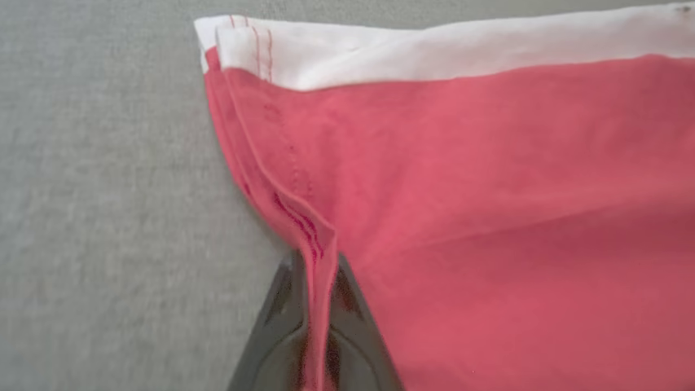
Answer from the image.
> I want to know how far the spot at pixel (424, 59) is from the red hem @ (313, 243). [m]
I'd say 0.084 m.
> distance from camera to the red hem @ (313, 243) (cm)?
The depth is 9.8 cm.
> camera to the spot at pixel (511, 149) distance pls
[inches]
About 5.2 in.
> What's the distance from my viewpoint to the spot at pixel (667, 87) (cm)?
15.2 cm or so.
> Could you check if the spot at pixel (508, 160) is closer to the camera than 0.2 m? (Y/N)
Y
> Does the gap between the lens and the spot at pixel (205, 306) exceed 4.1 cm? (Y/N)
Y
